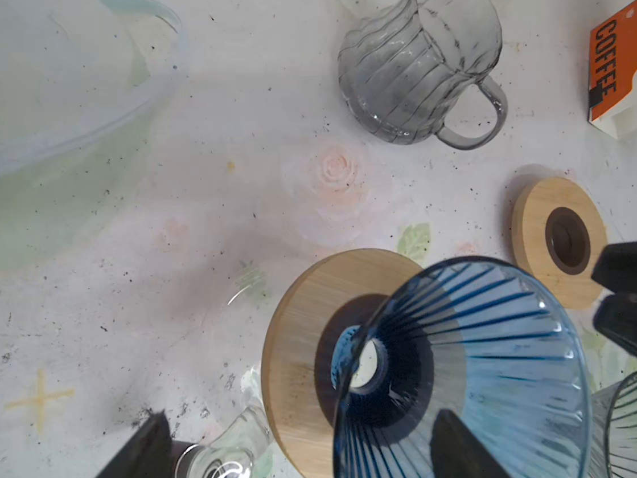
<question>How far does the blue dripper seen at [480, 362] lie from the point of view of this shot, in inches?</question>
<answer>The depth is 6.1 inches.</answer>
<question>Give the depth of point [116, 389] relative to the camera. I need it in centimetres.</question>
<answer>Around 23.7 centimetres.</answer>
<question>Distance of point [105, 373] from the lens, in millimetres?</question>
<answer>That's 236 millimetres.</answer>
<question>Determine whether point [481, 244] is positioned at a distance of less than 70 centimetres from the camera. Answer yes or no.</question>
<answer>Yes</answer>
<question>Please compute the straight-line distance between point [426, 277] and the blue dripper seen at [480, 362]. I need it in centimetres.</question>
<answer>I get 4.7 centimetres.</answer>
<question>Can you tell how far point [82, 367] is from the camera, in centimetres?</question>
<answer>Around 23.1 centimetres.</answer>
